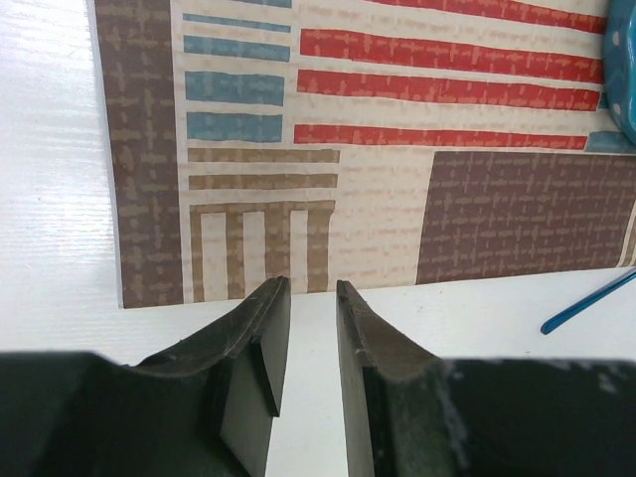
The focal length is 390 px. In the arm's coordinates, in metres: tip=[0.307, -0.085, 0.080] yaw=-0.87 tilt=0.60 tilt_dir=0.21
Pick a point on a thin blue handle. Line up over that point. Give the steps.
Thin blue handle: pixel (557, 320)
Going straight down, the gripper lands at: (276, 227)
Gap right in the picture ≈ 0.227 m
Gap up in the picture ≈ -0.104 m
Picture right, in the arm's axes = (cos(yaw), sin(yaw)) = (cos(-0.87), sin(-0.87)) = (0.645, -0.764)
Picture up, in the arm's axes = (-sin(yaw), cos(yaw)) = (0.764, 0.645)
Move = gap right × picture right + gap up × picture up = 0.227 × (0.645, -0.764) + (-0.104) × (0.764, 0.645) = (0.067, -0.241) m
New position = tip + move = (0.307, -0.085) + (0.067, -0.241) = (0.374, -0.326) m
Distance to move = √(0.067² + (-0.241)²) = 0.250 m
Lined up already (within 0.02 m)? 0.250 ≥ 0.02, so no
